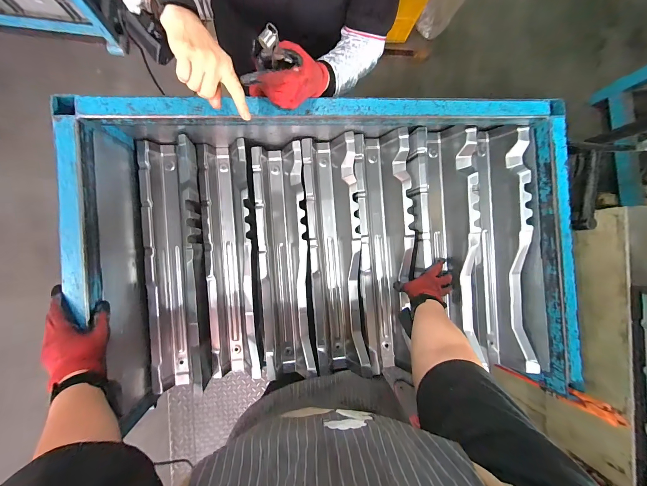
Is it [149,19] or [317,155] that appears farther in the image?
[317,155]

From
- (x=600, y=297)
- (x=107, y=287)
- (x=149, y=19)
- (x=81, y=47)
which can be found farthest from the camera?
(x=81, y=47)

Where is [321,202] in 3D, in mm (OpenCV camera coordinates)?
(-6, -107, 739)

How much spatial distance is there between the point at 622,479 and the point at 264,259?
93.5cm

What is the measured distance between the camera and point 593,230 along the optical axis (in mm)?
638

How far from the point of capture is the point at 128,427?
60.5 cm

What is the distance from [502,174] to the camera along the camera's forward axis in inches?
27.63

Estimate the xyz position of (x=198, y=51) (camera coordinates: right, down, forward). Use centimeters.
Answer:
(-17.5, -26.7, 38.7)

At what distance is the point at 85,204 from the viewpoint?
0.495 meters

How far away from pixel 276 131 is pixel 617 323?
0.898m

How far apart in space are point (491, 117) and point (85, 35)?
2.111 meters

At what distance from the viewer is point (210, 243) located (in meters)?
0.727

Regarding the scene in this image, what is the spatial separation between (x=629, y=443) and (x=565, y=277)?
0.366 m

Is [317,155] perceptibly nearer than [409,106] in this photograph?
No

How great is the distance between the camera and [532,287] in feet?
2.188

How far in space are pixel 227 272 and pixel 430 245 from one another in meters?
0.535

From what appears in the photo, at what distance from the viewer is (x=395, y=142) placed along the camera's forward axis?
72.3cm

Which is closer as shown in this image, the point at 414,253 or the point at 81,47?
the point at 414,253

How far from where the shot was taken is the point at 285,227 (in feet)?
2.484

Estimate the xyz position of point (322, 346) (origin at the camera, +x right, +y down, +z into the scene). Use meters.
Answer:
(-0.003, 0.269, 0.722)

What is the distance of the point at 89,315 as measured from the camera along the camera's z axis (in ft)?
1.606

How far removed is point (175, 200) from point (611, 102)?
2.764 metres

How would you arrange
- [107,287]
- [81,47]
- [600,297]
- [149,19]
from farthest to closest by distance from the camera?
[81,47]
[600,297]
[107,287]
[149,19]
